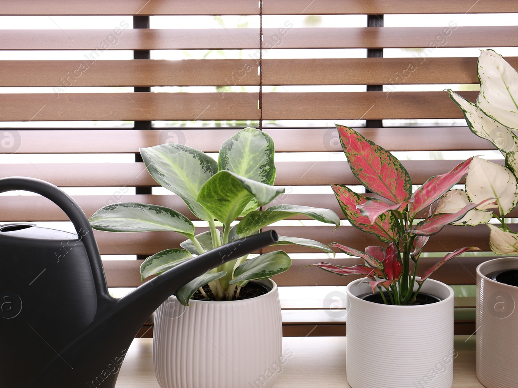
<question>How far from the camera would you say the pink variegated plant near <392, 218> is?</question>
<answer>78.4 centimeters</answer>
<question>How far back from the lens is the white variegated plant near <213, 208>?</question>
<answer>75.1 centimeters</answer>
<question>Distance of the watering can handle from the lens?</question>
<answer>75.8 centimeters</answer>
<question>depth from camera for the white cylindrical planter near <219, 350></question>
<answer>75.0 centimeters</answer>
